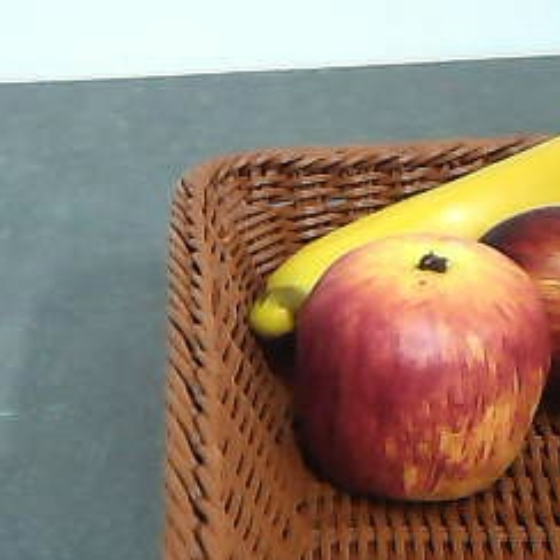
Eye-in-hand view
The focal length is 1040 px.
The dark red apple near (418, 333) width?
about 67 millimeters
